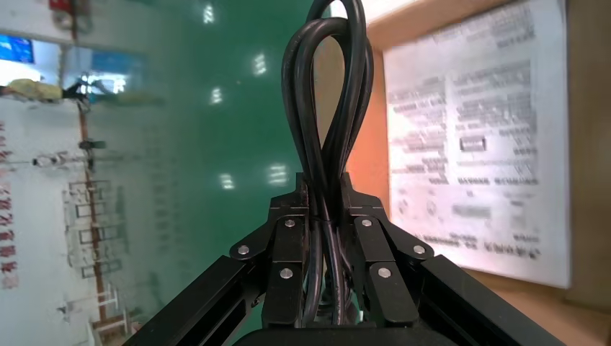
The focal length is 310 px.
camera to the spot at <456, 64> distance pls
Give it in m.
I'd estimate 0.255 metres.
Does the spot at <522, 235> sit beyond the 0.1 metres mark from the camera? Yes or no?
Yes
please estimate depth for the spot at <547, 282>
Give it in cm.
22.6 centimetres.
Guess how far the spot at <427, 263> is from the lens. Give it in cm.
I'd say 10.1 centimetres.
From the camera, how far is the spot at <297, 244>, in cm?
Depth: 10.9 centimetres.
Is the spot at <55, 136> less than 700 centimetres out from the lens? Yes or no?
Yes
